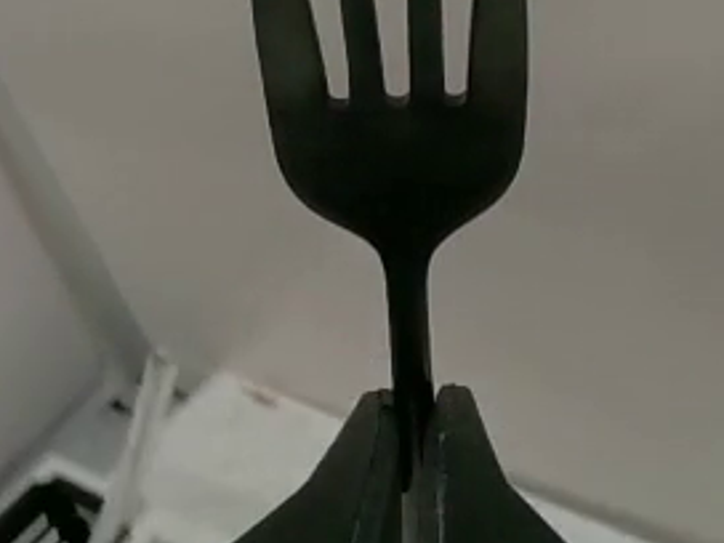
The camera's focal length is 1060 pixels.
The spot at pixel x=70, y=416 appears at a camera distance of 0.944 m.
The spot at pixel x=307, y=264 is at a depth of 0.640 m.
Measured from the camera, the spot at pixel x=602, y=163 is 0.433 m away.
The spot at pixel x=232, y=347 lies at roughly 0.784 m from the camera.
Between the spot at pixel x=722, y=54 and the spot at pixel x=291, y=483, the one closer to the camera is the spot at pixel x=722, y=54.
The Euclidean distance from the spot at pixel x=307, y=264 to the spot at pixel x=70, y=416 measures 0.399 m.
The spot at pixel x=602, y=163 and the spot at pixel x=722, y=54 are 0.082 m apart.
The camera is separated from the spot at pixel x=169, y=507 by 0.722 m.
